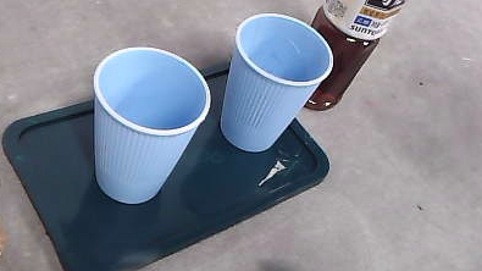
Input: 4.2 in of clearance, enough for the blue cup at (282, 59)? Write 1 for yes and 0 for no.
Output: 1
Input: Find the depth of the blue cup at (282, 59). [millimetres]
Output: 500 mm
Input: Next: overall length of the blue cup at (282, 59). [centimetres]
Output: 12.0 cm
